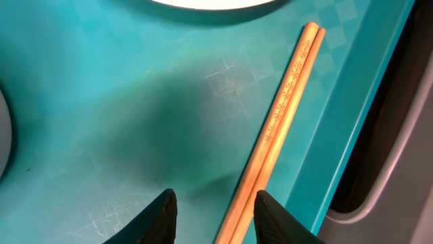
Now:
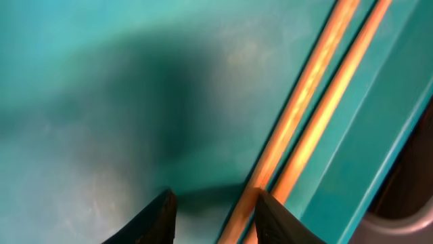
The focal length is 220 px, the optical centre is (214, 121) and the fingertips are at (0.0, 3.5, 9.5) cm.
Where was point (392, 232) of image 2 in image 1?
[346, 222]
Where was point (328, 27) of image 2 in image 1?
[288, 70]
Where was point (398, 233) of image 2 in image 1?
[350, 222]
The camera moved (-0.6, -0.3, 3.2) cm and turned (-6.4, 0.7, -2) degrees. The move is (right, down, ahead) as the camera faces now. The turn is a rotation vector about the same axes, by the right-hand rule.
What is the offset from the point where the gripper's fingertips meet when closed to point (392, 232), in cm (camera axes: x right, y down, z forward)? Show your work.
Same point in image 1: (346, 222)
Lens distortion: small
Without the rotation = (346, 222) rotated by (6.4, -0.7, 2) degrees = (334, 197)
Disparity in x = 334 - 392 = -58 px
Pixels from centre = 334 - 214 = 120 px
Depth = (focal length × move right - pixels from centre × move ahead) / disparity = (220 × (-0.6) - 120 × 3.2) / (-58) = (-132 - 384) / (-58) = -516 / (-58) = 8.9 cm
Right of the camera = (x - centre x) × depth / focal length = (392 - 214) × 8.9 / 220 = 7.2 cm
Down from the camera = (y - centre y) × depth / focal length = (232 - 121) × 8.9 / 220 = 4.5 cm
Offset = (right, down, depth) - fingertips = (7.2, 4.5, 8.9) - (0.0, 3.5, 9.5) = (7.2, 1.0, -0.6) cm
If I closed now, would that point be between the fingertips? no
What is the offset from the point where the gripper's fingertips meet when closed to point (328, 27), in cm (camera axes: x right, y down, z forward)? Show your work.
Same point in image 1: (288, 70)
Lens distortion: small
Without the rotation = (288, 70) rotated by (6.4, -0.7, 2) degrees = (290, 46)
Disparity in x = 290 - 328 = -38 px
Pixels from centre = 290 - 214 = 76 px
Depth = (focal length × move right - pixels from centre × move ahead) / disparity = (220 × (-0.6) - 76 × 3.2) / (-38) = (-132 - 243.2) / (-38) = -375.2 / (-38) = 9.9 cm
Right of the camera = (x - centre x) × depth / focal length = (328 - 214) × 9.9 / 220 = 5.1 cm
Down from the camera = (y - centre y) × depth / focal length = (27 - 121) × 9.9 / 220 = -4.2 cm
Offset = (right, down, depth) - fingertips = (5.1, -4.2, 9.9) - (0.0, 3.5, 9.5) = (5.1, -7.7, 0.4) cm
If I closed now, would that point be between the fingertips? no
